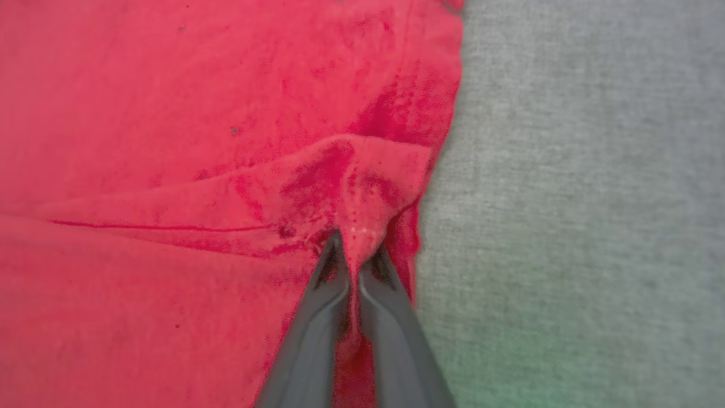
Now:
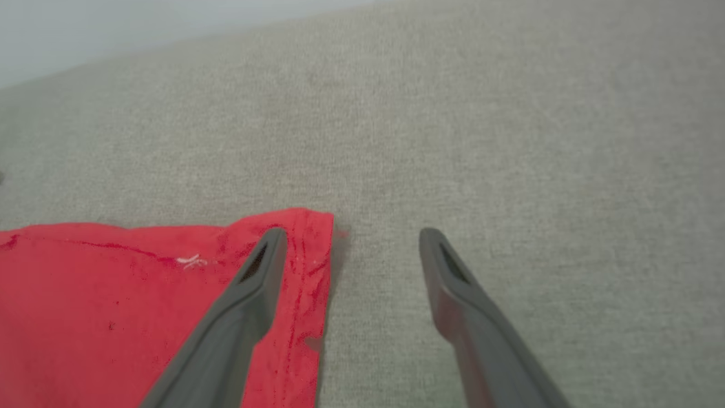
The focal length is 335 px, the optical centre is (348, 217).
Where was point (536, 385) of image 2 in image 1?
on the gripper
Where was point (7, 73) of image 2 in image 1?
out of view
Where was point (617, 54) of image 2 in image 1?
out of view
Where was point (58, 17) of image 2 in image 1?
out of view
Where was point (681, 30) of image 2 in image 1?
out of view
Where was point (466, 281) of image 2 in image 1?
on the gripper
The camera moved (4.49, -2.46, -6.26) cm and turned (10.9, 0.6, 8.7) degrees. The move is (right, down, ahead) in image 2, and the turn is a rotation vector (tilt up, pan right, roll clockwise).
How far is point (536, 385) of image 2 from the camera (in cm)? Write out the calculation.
Match in image 1: it moves with the camera, so can't triangulate
Estimated depth ≈ 6.1 cm
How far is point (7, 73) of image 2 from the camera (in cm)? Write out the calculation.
Match in image 1: out of view, so can't triangulate
Estimated depth ≈ 55.8 cm
